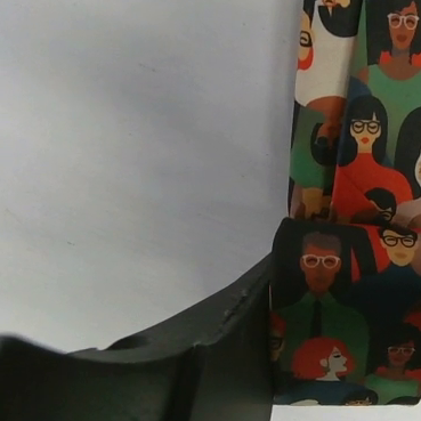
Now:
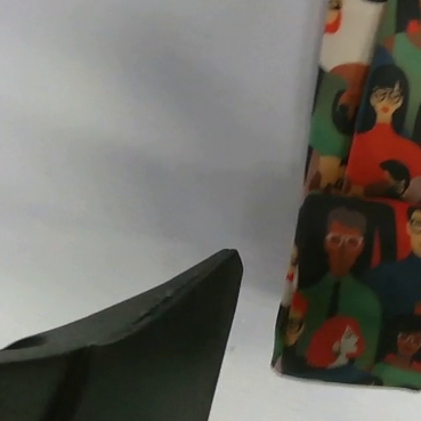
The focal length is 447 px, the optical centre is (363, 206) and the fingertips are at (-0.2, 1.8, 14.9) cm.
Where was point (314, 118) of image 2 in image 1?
[293, 151]
